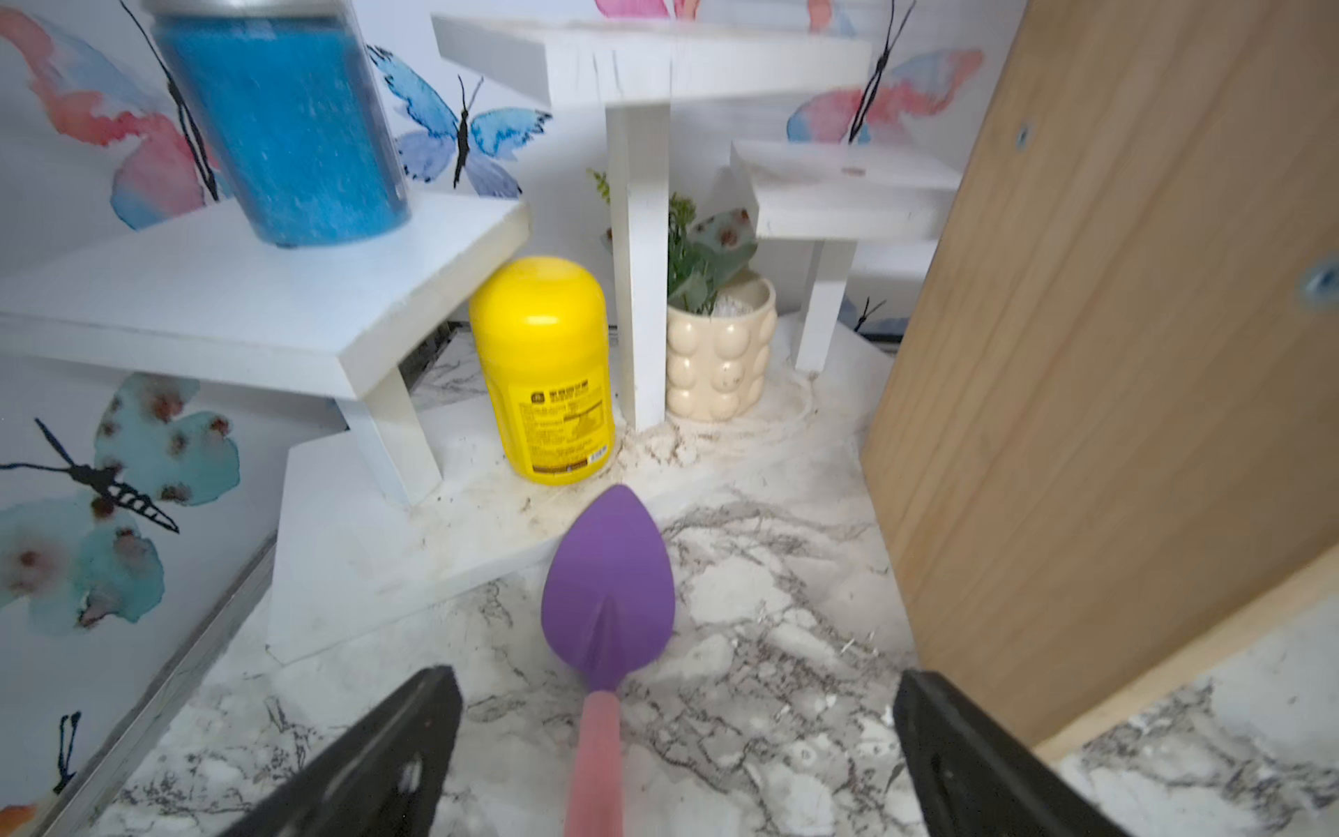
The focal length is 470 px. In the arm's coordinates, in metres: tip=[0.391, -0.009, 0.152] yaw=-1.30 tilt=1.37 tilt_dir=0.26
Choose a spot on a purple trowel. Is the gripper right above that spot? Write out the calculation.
Purple trowel: at (609, 586)
Spot straight below the gripper: below the image
Gap right in the image ≈ -0.030 m
Gap up in the image ≈ 0.104 m
Image right, in the arm's axes = (cos(yaw), sin(yaw)) = (cos(-1.30), sin(-1.30)) = (0.267, -0.964)
Image up, in the arm's axes = (-sin(yaw), cos(yaw)) = (0.964, 0.267)
Move = gap right × image right + gap up × image up = -0.030 × (0.267, -0.964) + 0.104 × (0.964, 0.267) = (0.092, 0.057) m
Goal = tip + move = (0.391, -0.009) + (0.092, 0.057) = (0.483, 0.048) m
Length of the move = √(0.092² + 0.057²) = 0.108 m
Lined up (within 0.02 m)? 0.108 ≥ 0.02, so no
